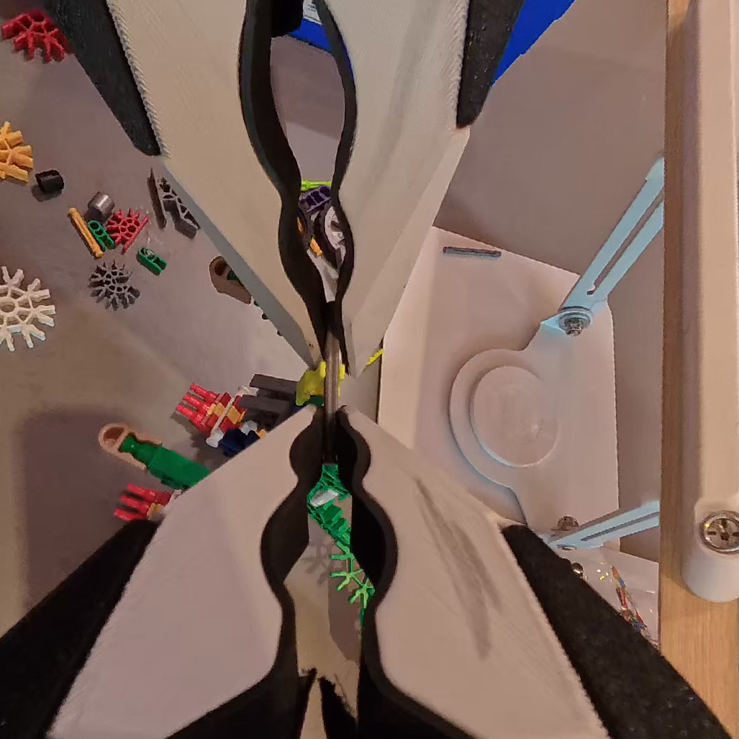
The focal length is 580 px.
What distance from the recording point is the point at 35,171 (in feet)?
0.967

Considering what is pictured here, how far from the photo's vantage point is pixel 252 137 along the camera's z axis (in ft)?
0.387

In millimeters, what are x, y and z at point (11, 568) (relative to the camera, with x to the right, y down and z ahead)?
(-152, 85, 226)

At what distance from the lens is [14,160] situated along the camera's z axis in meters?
0.290

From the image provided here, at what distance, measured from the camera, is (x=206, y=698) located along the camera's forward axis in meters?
0.061

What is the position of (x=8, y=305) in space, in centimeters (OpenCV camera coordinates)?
(-16.5, -2.6, 26.4)

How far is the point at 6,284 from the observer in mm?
264

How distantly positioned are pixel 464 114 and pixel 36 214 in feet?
0.816

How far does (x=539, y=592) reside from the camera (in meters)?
0.080

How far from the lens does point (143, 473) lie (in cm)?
26.2

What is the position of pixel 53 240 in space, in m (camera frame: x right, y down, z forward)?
(-0.152, -0.058, 0.286)

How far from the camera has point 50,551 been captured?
23.4cm

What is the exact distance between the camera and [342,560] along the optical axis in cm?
28.4
